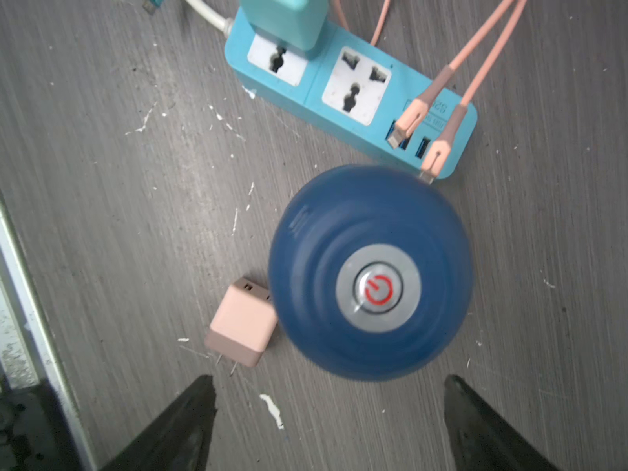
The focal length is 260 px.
### What's the depth of the turquoise power strip near [345, 102] in this frame, in m?
Approx. 0.161 m.

### What's the depth of the dark blue grinder near [324, 245] in this frame, in m?
Approx. 0.089 m.

### Gripper vs the dark blue grinder near [324, 245] in the camera picture: move up or move down to point straight at it?
Up.

### What two moves in the plane at right angles to the fingers would put the TCP in line with the turquoise power strip near [345, 102], in m?
Right: 0.001 m, up: 0.085 m.

### how far left-right is the dark blue grinder near [324, 245] relative to the hand
Give it in m.
Left: 0.006 m.

